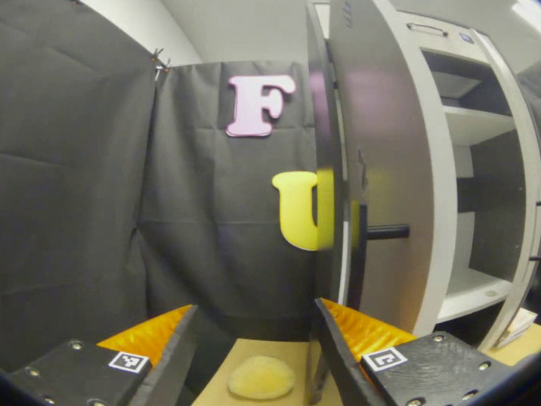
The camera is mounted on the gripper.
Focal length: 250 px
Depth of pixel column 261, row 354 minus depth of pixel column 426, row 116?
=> 0.665m
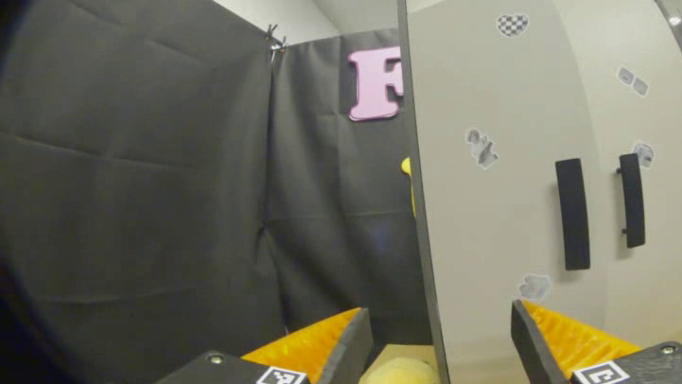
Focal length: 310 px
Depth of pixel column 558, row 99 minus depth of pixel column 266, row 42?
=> -0.963m
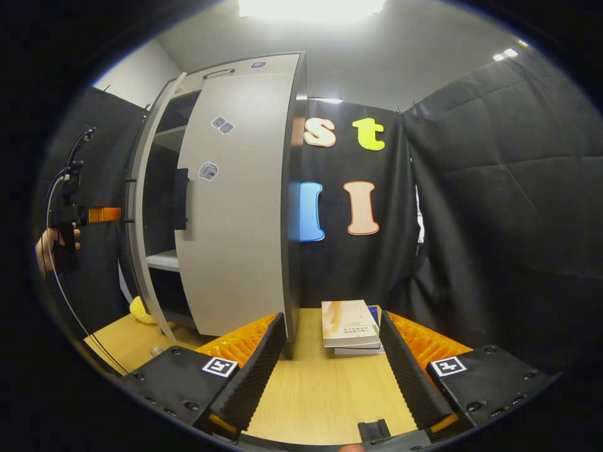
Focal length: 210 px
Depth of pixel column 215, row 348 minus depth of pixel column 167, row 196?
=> -0.521m
